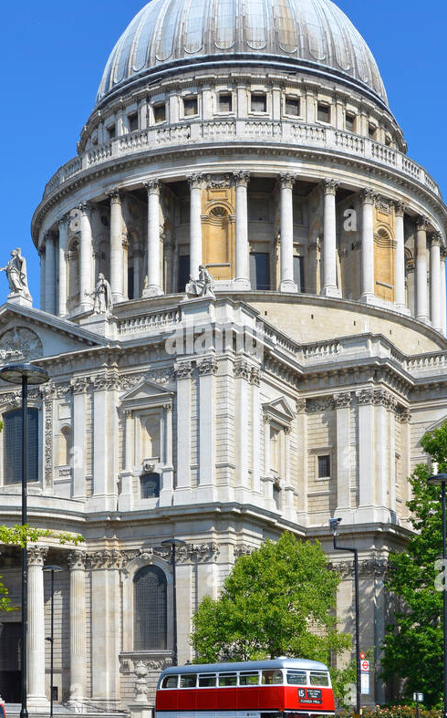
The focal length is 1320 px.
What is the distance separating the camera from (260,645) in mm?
54468

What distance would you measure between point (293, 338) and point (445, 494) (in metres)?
26.9

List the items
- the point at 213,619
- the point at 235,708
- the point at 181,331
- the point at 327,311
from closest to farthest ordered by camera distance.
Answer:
the point at 235,708 < the point at 213,619 < the point at 181,331 < the point at 327,311

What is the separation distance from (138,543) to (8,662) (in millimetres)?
9163

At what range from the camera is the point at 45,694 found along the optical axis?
6220 cm

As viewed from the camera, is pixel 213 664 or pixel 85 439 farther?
pixel 85 439

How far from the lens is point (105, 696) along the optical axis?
62.5 meters

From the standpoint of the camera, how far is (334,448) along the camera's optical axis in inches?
2740

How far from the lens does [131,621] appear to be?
210ft

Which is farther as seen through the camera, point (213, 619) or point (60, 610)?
point (60, 610)

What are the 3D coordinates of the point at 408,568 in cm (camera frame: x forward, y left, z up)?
(5722, -800, -909)

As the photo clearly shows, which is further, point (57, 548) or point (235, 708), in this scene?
point (57, 548)

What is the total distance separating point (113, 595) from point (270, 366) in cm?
1395

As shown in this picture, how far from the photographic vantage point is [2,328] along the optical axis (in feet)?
234

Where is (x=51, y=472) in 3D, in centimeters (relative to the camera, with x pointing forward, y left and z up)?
(6760, 880, -579)

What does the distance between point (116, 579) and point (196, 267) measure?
22.5m

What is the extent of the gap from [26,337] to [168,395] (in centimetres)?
1020

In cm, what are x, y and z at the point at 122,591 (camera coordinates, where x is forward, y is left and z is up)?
(6465, 494, -1140)

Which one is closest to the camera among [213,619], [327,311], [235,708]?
[235,708]

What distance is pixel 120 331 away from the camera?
68.1 metres

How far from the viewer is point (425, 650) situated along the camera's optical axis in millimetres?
55042

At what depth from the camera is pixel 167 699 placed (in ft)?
147

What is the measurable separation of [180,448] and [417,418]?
16.2 metres
